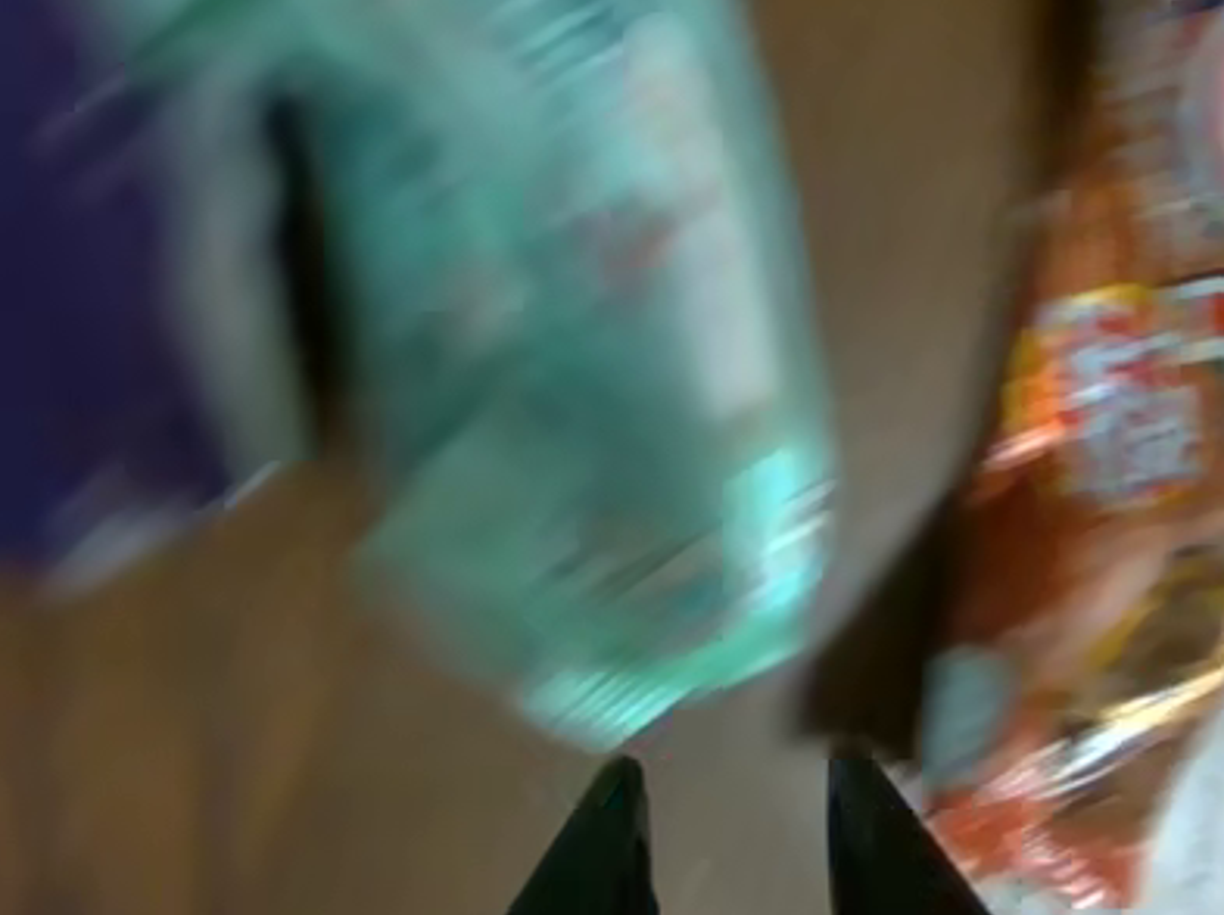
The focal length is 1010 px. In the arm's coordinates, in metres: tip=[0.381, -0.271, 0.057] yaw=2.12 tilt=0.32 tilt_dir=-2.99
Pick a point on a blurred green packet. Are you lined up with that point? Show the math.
Blurred green packet: at (633, 381)
Spot straight below the gripper: (662, 635)
Offset right in the image ≈ -0.006 m
Offset up in the image ≈ 0.041 m
Image right, in the arm's axes = (cos(yaw), sin(yaw)) = (cos(2.12), sin(2.12)) = (-0.522, 0.853)
Image up, in the arm's axes = (-sin(yaw), cos(yaw)) = (-0.853, -0.522)
Move = offset right * image right + offset up * image up = -0.006 * (-0.522, 0.853) + 0.041 * (-0.853, -0.522) = (-0.032, -0.027) m
Target = tip + move = (0.381, -0.271) + (-0.032, -0.027) = (0.349, -0.298) m
Distance to move = sqrt((-0.032)^2 + (-0.027)^2) = 0.042 m
Lined up (within 0.02 m)? 0.042 >= 0.02, so no
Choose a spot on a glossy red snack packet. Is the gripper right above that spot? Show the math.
Glossy red snack packet: at (1191, 381)
Spot straight below the gripper: (662, 635)
Offset right in the image ≈ 0.073 m
Offset up in the image ≈ 0.040 m
Image right, in the arm's axes = (cos(yaw), sin(yaw)) = (cos(2.12), sin(2.12)) = (-0.522, 0.853)
Image up, in the arm's axes = (-sin(yaw), cos(yaw)) = (-0.853, -0.522)
Move = offset right * image right + offset up * image up = 0.073 * (-0.522, 0.853) + 0.040 * (-0.853, -0.522) = (-0.072, 0.041) m
Target = tip + move = (0.381, -0.271) + (-0.072, 0.041) = (0.309, -0.230) m
Distance to move = sqrt((-0.072)^2 + 0.041^2) = 0.083 m
Lined up (within 0.02 m)? 0.083 >= 0.02, so no
